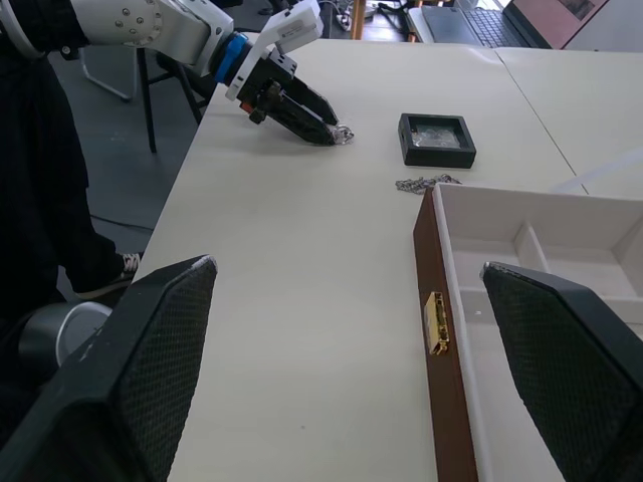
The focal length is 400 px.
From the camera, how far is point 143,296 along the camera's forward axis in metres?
0.071

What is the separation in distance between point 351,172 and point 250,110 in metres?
0.117

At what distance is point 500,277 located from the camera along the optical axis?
0.094 metres

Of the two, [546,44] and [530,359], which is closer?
[530,359]

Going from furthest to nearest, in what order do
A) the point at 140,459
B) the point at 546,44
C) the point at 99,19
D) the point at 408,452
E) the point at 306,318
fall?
1. the point at 546,44
2. the point at 99,19
3. the point at 306,318
4. the point at 408,452
5. the point at 140,459

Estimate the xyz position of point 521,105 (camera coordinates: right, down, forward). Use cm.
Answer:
(25.5, -17.0, 49.2)

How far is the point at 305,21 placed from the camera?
13.56 inches

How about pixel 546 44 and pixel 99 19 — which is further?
pixel 546 44

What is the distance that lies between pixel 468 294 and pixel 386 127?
0.249m

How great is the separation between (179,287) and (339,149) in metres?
0.353

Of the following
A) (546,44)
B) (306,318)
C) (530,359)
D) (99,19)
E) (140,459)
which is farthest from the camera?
(546,44)

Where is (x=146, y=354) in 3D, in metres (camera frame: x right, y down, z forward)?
(-0.028, 0.018, 0.062)

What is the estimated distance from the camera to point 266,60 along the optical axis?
0.363 meters

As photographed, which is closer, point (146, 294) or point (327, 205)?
point (146, 294)

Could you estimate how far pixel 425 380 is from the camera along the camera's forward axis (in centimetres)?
24.7

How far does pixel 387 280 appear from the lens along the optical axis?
0.974ft

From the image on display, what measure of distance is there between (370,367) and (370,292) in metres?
0.057

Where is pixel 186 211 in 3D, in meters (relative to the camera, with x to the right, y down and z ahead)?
(-0.117, -0.025, 0.342)

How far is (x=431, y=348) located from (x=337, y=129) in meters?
0.267

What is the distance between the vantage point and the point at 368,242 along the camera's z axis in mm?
323

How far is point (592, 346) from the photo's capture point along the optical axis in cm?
6.4

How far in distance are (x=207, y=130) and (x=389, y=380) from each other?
318mm

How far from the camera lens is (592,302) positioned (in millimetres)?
71
